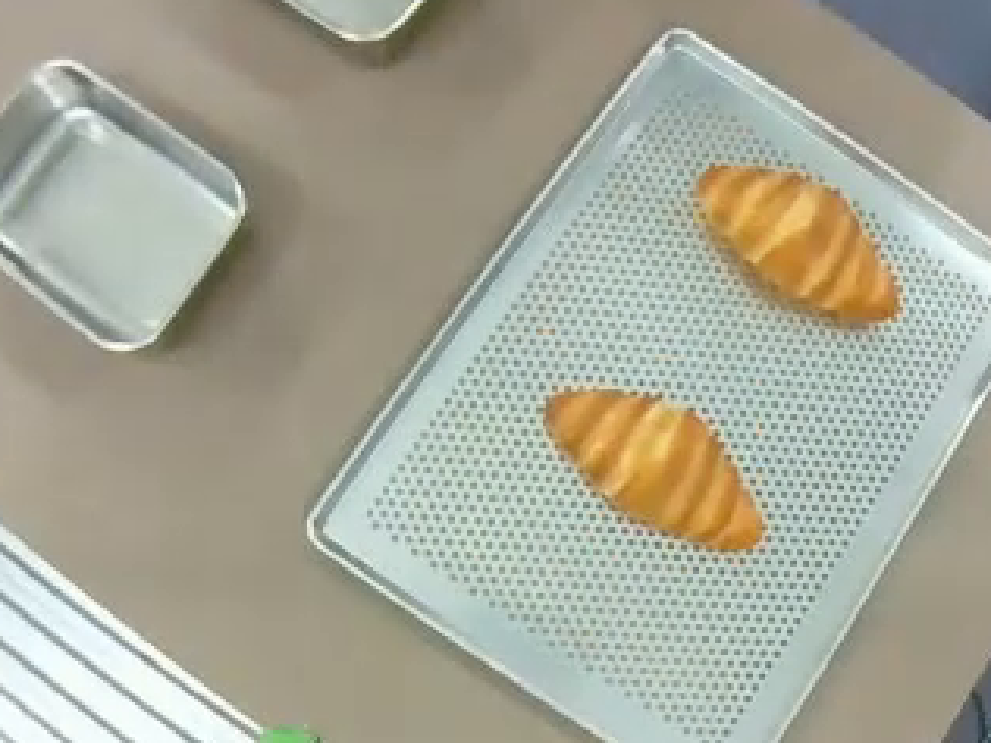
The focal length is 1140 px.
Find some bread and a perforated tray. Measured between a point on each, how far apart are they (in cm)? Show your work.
Bread: pixel (644, 449), depth: about 64.3 cm
Perforated tray: pixel (672, 647), depth: about 67.6 cm
Difference across the image: about 12.1 cm
Depth difference = 67.6 - 64.3 = 3.3 cm
Distance = sqrt(difference across the image^2 + depth difference^2) = sqrt(12.1^2 + 3.3^2) = 12.5 cm
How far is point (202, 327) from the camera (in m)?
0.663
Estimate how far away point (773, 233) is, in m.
0.676
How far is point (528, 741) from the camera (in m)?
0.659
